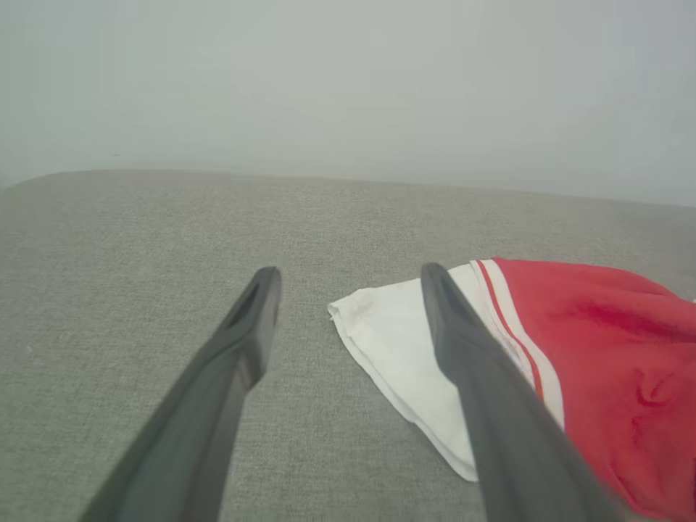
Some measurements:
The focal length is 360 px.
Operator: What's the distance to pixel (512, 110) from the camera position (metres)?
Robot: Approximately 0.530 metres
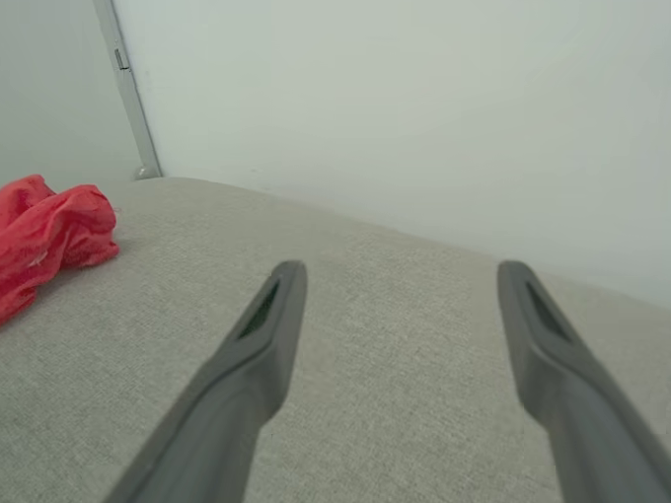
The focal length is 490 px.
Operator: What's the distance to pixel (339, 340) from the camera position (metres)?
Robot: Approximately 0.337 metres
